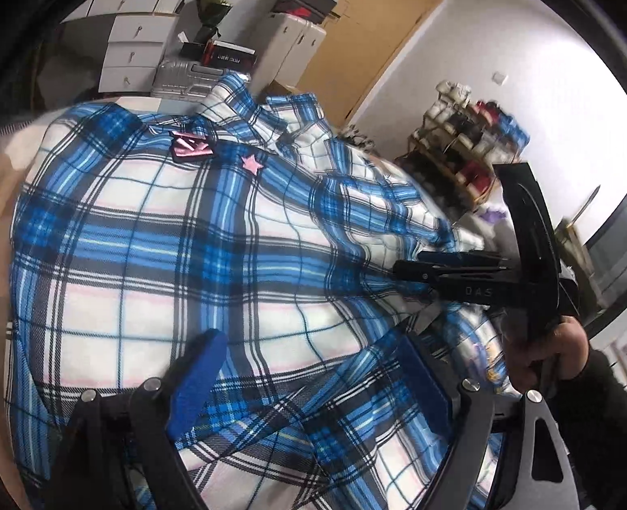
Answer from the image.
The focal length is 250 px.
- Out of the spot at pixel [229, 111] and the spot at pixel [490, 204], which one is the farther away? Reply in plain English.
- The farther one is the spot at pixel [490, 204].
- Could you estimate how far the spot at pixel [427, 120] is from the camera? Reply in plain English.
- Its depth is about 1.33 meters.
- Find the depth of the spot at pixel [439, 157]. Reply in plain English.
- I'd say 1.28 meters.
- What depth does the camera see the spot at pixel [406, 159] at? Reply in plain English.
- The spot at pixel [406, 159] sits about 1.50 meters away.
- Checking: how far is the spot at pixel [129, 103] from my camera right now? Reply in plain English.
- Roughly 0.21 meters from the viewpoint.
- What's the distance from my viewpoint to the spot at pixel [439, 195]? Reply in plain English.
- Depth: 1.33 meters.
